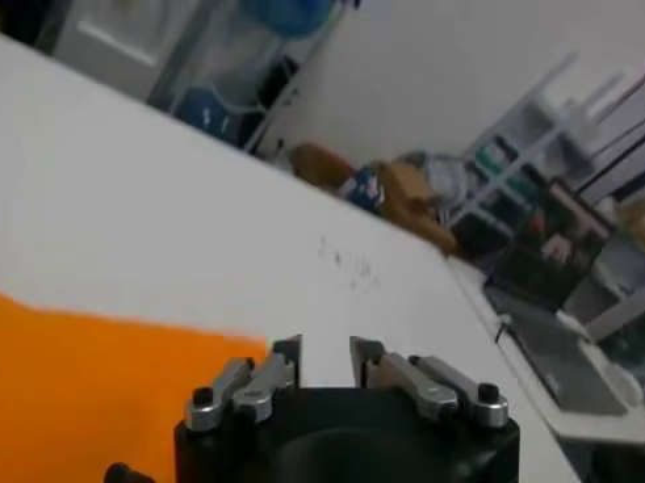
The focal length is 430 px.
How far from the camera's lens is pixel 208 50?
178.1 centimetres

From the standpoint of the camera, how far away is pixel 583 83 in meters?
2.498

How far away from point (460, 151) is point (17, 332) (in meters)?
2.638

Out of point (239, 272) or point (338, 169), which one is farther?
point (338, 169)

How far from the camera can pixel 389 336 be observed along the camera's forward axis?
0.492 metres

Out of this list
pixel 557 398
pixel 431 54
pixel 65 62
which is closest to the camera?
pixel 557 398

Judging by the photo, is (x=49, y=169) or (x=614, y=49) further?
(x=614, y=49)

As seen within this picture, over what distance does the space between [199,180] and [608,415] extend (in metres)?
0.829

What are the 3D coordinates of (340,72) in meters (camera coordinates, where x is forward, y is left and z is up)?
(2.031, -0.085, 0.790)

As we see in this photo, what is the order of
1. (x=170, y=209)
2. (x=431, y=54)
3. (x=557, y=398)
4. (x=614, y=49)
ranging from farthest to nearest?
(x=614, y=49), (x=431, y=54), (x=557, y=398), (x=170, y=209)

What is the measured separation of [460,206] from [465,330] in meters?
1.979

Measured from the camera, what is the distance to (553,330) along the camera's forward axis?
0.889 metres

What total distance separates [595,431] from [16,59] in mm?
923

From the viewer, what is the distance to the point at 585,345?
1.017m

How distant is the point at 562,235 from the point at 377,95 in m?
1.489

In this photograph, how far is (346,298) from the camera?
1.593ft

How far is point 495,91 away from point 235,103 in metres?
1.460

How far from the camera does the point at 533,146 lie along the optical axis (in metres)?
2.455

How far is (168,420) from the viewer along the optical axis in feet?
0.843

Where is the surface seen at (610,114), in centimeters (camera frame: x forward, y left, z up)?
(250.6, -165.1, 72.6)

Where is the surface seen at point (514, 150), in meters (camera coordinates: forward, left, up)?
(2.473, -1.087, 0.517)

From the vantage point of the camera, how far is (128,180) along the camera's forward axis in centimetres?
38.0

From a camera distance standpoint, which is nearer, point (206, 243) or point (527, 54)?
point (206, 243)
